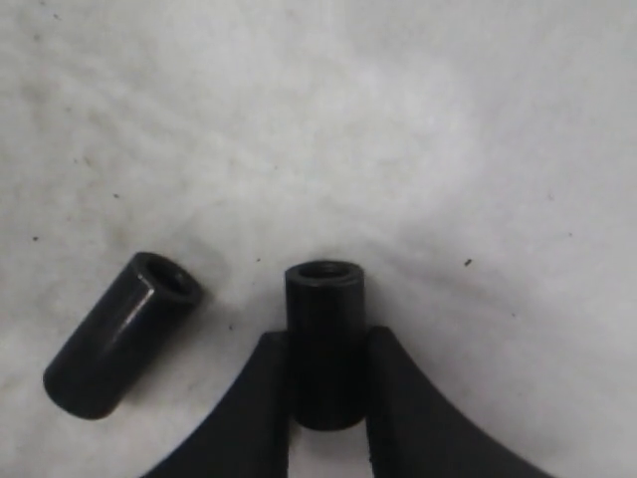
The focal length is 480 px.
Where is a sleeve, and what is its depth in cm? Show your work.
Position in the image: (325, 310)
Endpoints: (322, 260), (334, 430)
Size in the image = √((334 - 322)² + (430 - 260)²) = 170 px
True size ≈ 3.8 cm
Distance = focal length · true size / size in the image = 480 · 3.8 / 170 = 10.7 cm
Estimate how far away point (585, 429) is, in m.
0.12
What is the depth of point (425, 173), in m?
0.11
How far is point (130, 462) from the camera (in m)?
0.12
